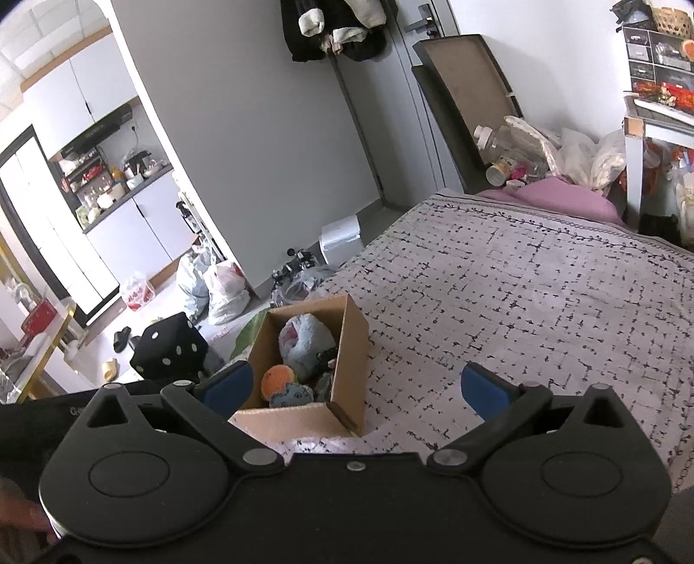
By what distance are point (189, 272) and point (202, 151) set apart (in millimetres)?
666

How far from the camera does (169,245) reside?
7.528 ft

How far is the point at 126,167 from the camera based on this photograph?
203.1 centimetres

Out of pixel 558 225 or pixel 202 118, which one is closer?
pixel 558 225

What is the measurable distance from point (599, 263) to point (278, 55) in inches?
60.12

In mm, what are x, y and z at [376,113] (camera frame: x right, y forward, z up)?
(98, 1471, 873)

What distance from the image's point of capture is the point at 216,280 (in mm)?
1462

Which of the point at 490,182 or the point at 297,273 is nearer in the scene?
the point at 490,182

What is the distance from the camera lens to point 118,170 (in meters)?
2.048

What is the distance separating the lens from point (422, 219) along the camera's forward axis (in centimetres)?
74.1

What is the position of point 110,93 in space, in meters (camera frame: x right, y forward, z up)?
(-1.892, 1.609, 1.479)

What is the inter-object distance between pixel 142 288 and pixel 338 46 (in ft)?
6.962

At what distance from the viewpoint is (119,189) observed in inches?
76.12

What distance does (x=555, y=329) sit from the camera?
0.397 metres

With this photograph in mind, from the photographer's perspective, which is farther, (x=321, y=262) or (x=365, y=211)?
(x=365, y=211)

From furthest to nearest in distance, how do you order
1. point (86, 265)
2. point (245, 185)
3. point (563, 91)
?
point (86, 265)
point (245, 185)
point (563, 91)

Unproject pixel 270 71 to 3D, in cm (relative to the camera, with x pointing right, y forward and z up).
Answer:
(-40.1, 123.7, 100.1)

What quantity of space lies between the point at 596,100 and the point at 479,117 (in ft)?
1.348

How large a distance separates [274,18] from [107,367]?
2179 mm

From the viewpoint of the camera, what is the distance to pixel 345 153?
5.437ft

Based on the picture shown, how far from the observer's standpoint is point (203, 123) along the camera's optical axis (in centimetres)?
116.4

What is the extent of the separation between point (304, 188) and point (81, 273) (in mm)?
2371

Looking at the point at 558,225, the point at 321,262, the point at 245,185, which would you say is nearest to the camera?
the point at 558,225
